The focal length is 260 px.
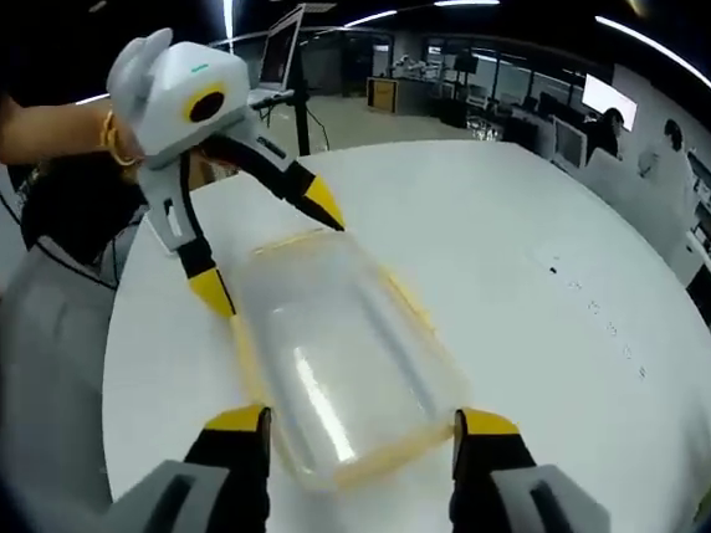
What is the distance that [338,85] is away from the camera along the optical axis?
4.478m

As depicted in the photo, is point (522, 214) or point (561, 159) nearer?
point (522, 214)

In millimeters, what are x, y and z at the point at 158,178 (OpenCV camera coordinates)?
(-133, -63, 134)

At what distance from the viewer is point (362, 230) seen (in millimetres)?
342

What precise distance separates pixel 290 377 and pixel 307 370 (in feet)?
0.045

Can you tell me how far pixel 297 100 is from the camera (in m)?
0.633

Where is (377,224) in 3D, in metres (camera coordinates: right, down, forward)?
(0.029, -0.058, 0.353)

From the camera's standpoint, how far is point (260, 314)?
0.700 ft

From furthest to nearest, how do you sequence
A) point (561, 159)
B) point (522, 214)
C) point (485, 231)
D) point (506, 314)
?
point (561, 159) > point (522, 214) > point (485, 231) > point (506, 314)

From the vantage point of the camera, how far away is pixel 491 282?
0.903 feet

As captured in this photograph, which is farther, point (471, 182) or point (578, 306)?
point (471, 182)

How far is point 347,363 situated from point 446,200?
1.077ft

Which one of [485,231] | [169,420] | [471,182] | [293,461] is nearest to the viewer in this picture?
[293,461]

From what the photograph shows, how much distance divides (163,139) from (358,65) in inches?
228.68

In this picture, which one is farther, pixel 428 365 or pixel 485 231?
pixel 485 231

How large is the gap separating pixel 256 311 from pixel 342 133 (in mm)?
3178

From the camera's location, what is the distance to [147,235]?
36.3 cm

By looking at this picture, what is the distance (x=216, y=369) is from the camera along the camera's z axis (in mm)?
200

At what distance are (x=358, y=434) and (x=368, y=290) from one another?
126mm

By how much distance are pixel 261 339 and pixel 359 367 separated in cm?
8.2

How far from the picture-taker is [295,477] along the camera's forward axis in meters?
0.133

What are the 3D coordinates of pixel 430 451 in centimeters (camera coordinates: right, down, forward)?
(5.5, 13.5, 15.2)

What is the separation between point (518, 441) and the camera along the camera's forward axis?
6.1 centimetres
